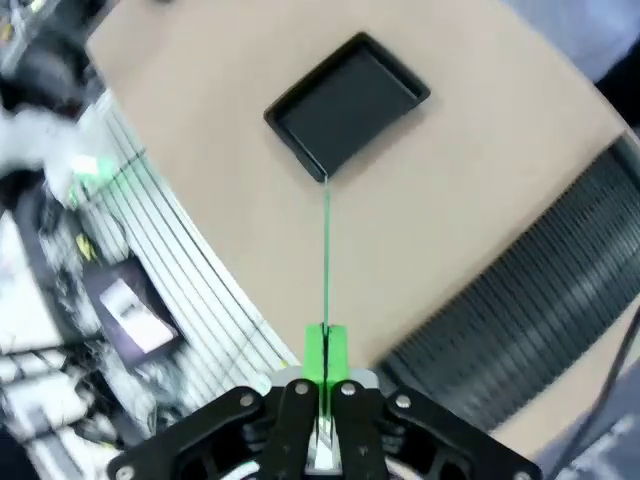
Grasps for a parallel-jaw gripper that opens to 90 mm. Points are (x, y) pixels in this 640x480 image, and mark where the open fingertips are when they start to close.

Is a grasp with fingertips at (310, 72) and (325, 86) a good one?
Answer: Yes

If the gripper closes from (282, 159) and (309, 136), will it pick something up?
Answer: Yes

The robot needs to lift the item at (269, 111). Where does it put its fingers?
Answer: [[339, 39], [341, 84]]

